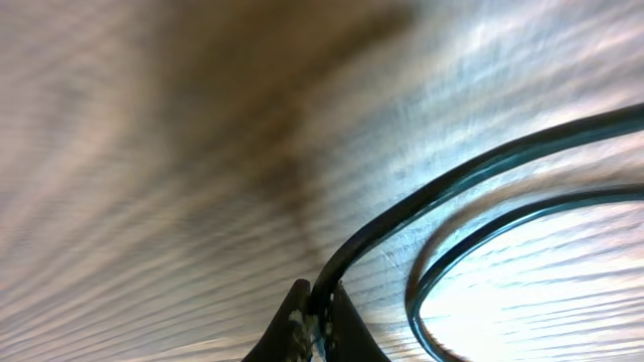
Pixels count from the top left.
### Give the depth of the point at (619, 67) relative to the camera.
Approximately 3.2 inches.

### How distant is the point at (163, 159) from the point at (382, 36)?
Approximately 3.0 inches.

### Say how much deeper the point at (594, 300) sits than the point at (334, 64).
Approximately 1.3 inches.

